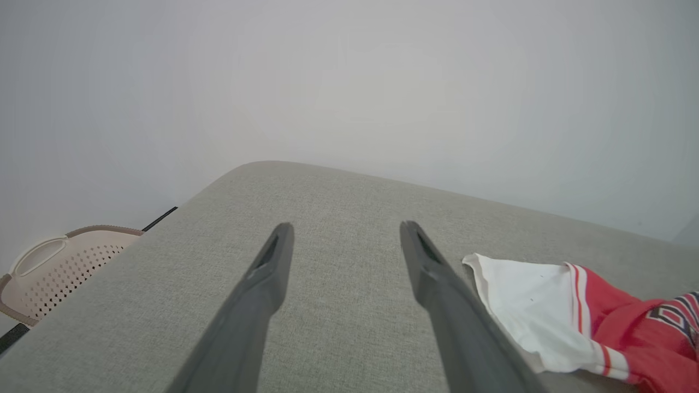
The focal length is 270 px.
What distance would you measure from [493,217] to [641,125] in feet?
1.36

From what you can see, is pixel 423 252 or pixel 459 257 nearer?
pixel 423 252

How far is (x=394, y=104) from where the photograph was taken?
1.874 feet

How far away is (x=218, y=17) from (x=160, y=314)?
0.56 meters

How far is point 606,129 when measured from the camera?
1.707 ft

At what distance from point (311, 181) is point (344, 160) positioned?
0.22m

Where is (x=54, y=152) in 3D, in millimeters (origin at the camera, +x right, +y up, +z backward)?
(-608, 80, -527)

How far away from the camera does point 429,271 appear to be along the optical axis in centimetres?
7.6

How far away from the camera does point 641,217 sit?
59.9 cm

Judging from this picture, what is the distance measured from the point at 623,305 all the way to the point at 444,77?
1.455ft

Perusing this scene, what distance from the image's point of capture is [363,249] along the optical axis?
31.1 centimetres

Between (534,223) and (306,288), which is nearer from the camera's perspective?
(306,288)

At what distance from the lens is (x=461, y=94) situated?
1.764 feet

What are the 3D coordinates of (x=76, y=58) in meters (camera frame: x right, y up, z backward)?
(-0.567, 0.276, -0.529)

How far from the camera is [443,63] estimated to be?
0.52m

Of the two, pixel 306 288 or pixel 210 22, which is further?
pixel 210 22

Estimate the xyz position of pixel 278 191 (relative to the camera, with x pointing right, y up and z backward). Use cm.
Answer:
(-10.8, -0.2, -41.8)

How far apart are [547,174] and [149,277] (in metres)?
0.73

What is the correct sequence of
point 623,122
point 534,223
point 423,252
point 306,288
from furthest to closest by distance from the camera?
point 623,122
point 534,223
point 306,288
point 423,252

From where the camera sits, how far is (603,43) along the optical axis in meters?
0.45

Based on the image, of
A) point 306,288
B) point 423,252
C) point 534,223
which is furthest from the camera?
point 534,223

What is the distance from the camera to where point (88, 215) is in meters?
0.63

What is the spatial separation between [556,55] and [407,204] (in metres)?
0.40
